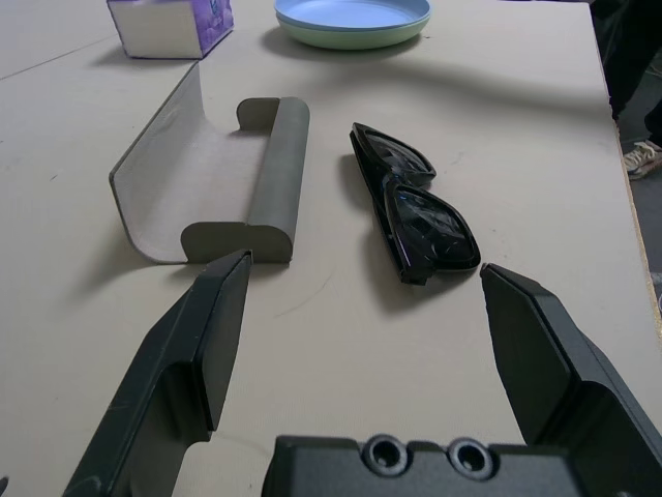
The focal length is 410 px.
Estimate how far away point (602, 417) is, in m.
0.08
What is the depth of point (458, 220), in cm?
22.9
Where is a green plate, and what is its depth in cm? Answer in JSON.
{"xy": [309, 36], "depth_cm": 45.4}
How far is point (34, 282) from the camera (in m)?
0.22
